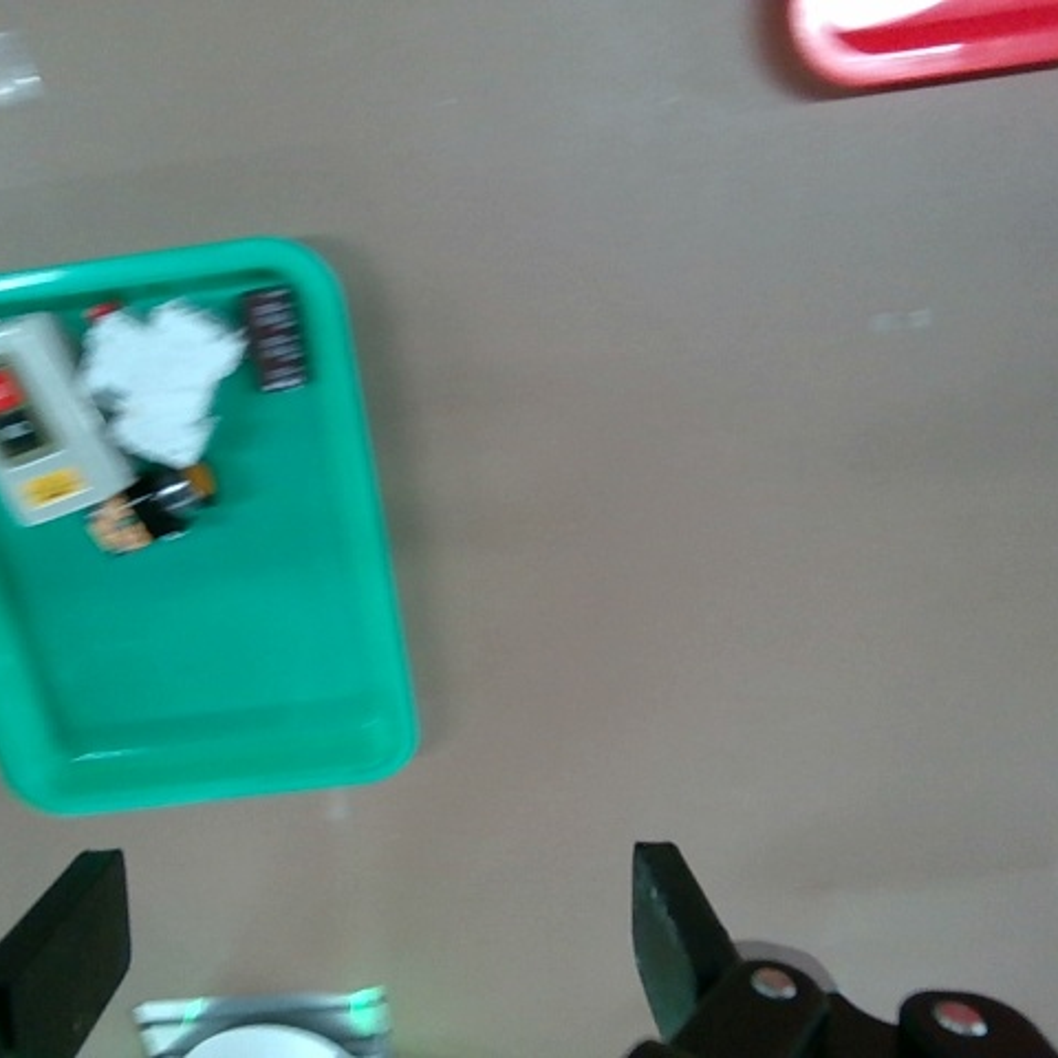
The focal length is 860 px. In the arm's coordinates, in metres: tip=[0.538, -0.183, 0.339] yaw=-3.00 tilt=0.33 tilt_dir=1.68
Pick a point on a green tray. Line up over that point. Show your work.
Green tray: pixel (219, 662)
Going straight down, the gripper lands at: (424, 400)
Error right in the image: about -0.136 m
Error up in the image: about -0.166 m
Image right, in the arm's axes = (cos(yaw), sin(yaw)) = (cos(-3.00), sin(-3.00)) = (-0.990, -0.141)
Image up, in the arm's axes = (-sin(yaw), cos(yaw)) = (0.141, -0.990)
Move = error right * image right + error up * image up = -0.136 * (-0.990, -0.141) + (-0.166) * (0.141, -0.990) = (0.111, 0.184) m
Target = tip + move = (0.538, -0.183) + (0.111, 0.184) = (0.649, 0.001) m
Distance to move = sqrt(0.111^2 + 0.184^2) = 0.215 m
Lined up to begin with (within 0.02 m)? 0.215 >= 0.02, so no
